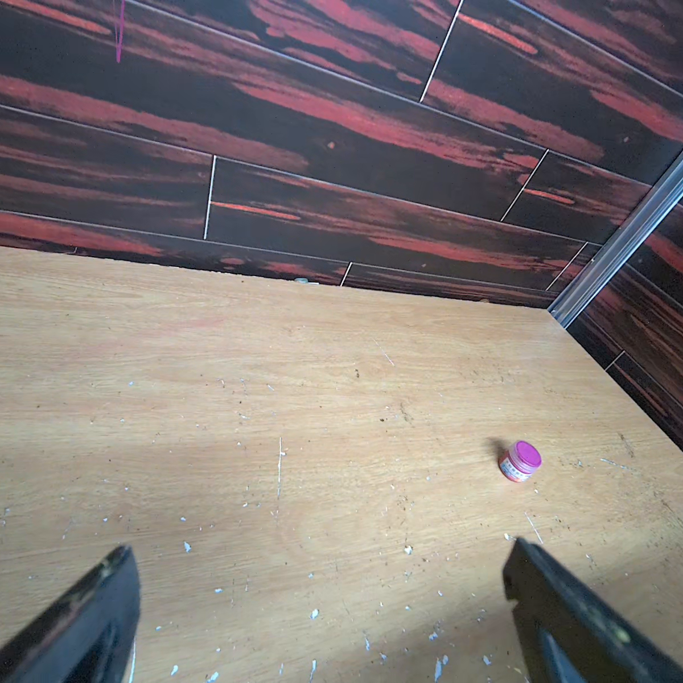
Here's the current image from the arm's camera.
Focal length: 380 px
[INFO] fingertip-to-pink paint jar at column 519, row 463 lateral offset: 22.1 centimeters right
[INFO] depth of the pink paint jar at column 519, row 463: 42.2 centimeters
